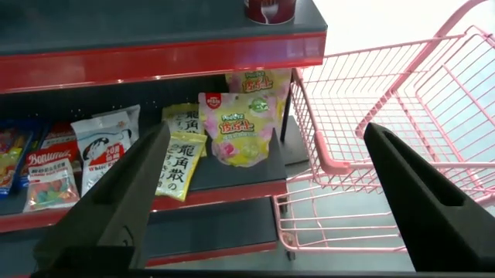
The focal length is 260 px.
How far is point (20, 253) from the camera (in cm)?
94.9
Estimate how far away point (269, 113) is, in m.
0.57
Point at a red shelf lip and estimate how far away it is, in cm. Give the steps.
Pixel: (50, 70)
Edges: (161, 45), (164, 78)
Size in pixels = sqrt((164 - 161)^2 + (78 - 45)^2) = 33 px
Physical size ≈ 3.9 cm
Depth = focal length * physical size / size in pixels = 260 * 3.9 / 33 = 30.7 cm
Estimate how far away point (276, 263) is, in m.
1.00
